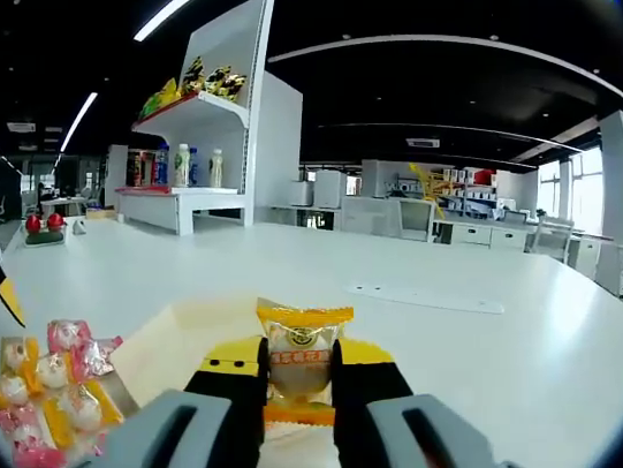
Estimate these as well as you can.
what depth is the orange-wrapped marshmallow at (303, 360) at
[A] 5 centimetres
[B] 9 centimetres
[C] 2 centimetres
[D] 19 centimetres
B
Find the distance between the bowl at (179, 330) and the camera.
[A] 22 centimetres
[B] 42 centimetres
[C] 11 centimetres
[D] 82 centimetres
A
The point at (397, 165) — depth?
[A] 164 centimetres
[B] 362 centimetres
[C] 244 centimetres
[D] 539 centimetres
D
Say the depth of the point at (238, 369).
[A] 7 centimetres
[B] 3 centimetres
A
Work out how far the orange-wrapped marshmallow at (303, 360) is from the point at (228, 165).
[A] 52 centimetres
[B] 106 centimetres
B
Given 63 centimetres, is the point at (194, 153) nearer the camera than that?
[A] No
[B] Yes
A
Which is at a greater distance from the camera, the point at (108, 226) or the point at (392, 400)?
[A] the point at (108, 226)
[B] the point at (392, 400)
A
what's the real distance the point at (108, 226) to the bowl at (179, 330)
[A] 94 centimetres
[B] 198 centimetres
A
